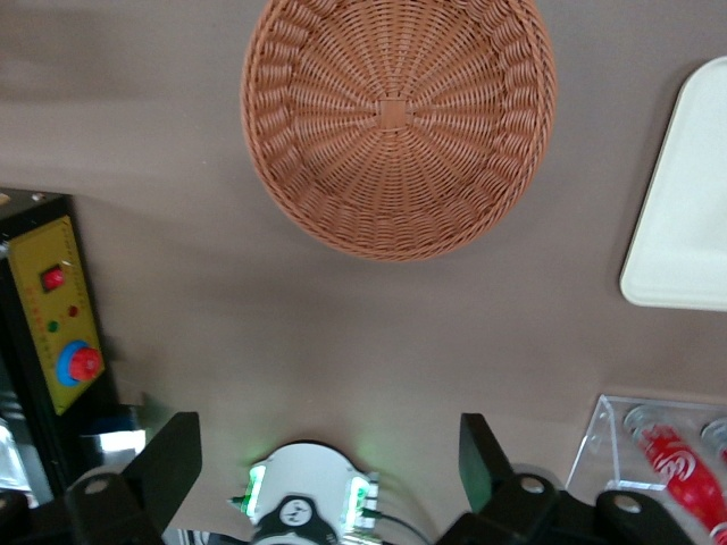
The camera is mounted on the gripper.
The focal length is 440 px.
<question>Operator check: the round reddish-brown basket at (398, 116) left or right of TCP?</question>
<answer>right</answer>
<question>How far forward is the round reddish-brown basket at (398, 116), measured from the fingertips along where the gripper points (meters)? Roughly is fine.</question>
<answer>0.32</answer>
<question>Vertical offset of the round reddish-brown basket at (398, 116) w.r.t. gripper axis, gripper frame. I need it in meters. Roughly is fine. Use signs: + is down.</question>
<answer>-0.17</answer>
